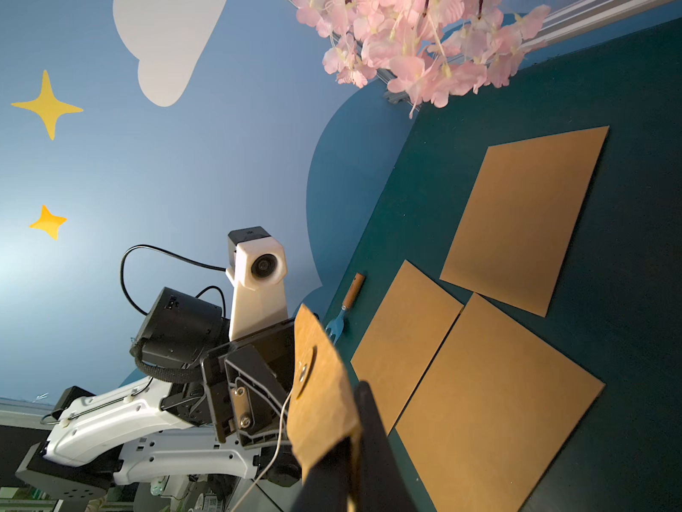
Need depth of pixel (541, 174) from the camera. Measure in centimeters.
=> 39.5
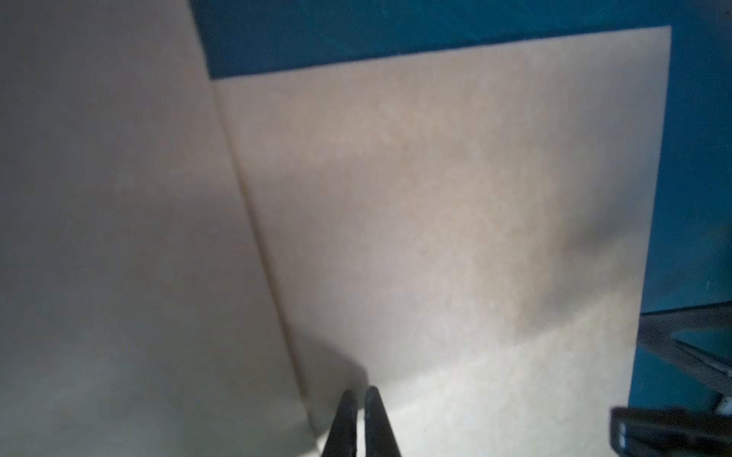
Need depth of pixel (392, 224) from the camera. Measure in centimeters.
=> 8.6
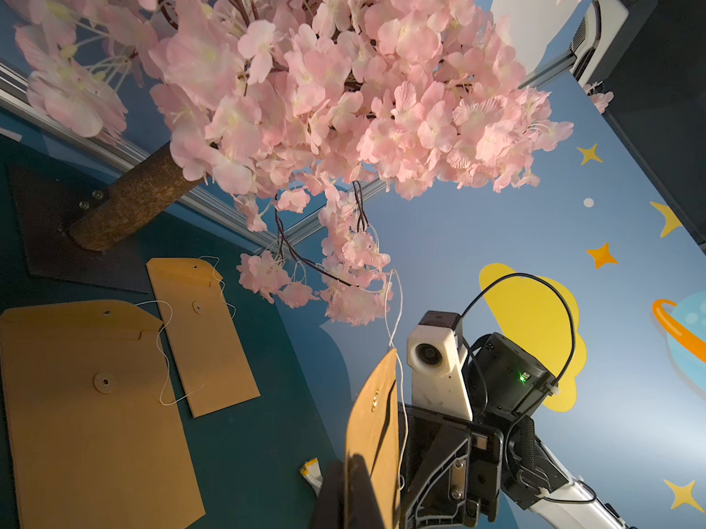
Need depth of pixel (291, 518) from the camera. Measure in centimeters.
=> 47.1
